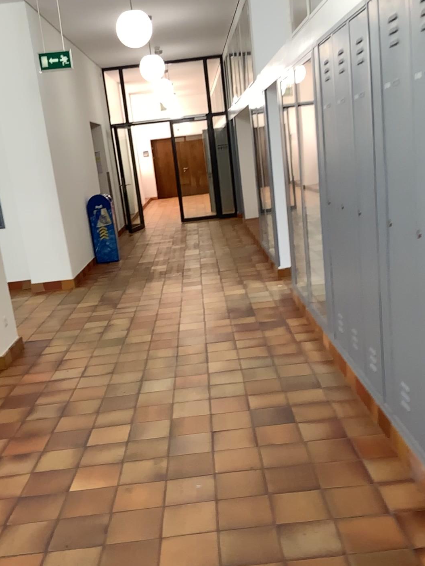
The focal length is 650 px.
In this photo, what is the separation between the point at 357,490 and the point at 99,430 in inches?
65.8

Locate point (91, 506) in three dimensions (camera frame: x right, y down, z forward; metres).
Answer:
(-0.58, 1.07, 3.04)

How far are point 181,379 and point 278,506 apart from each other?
1.85m

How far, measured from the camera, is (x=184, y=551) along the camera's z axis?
8.54ft

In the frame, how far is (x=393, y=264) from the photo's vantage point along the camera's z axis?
3056mm

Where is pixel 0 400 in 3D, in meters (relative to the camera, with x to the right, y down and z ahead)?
(-1.52, 0.84, 4.59)

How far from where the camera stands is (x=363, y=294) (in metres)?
3.66

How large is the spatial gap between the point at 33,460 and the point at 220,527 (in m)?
1.35

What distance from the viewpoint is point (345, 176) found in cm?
382

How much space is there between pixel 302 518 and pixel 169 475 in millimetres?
791

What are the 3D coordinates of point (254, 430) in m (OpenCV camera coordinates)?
(0.24, 0.85, 3.68)

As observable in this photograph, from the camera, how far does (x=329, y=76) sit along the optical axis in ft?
13.1

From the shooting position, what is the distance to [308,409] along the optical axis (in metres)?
3.89

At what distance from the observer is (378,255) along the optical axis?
3.28 m

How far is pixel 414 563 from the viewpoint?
2.38m

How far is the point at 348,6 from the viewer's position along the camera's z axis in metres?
3.36
